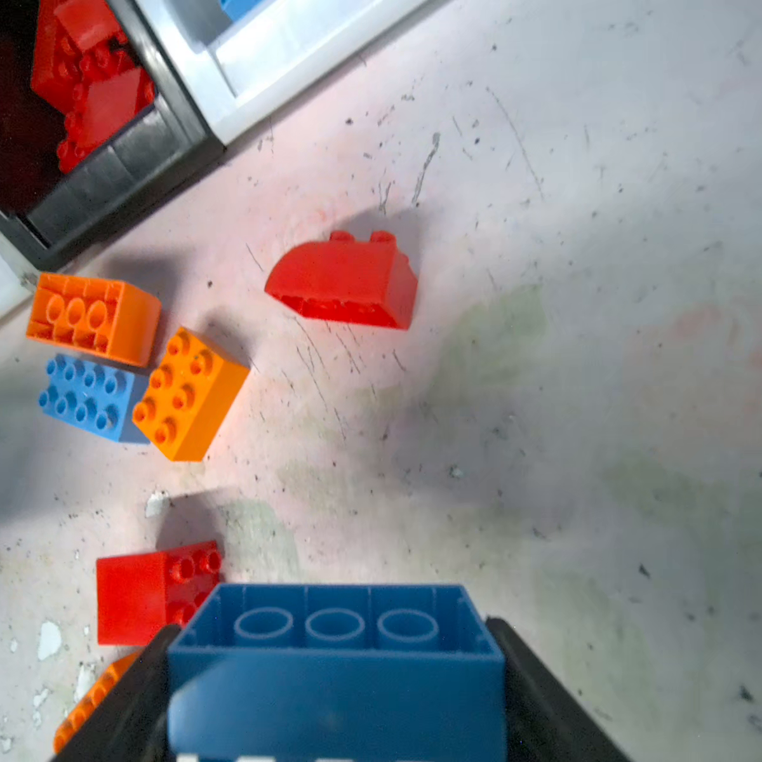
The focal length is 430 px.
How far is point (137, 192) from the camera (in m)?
0.20
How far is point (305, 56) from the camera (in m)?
0.17
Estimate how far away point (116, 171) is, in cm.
19.9
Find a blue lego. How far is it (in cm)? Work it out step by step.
Location: (362, 673)
Edge pixels: (169, 671), (503, 674)
Apparent size = √((503 - 169)² + (674 - 671)²) = 334 px
Physical size ≈ 5.6 cm
Depth = focal length · physical size / apparent size = 430 · 5.6 / 334 = 7.2 cm
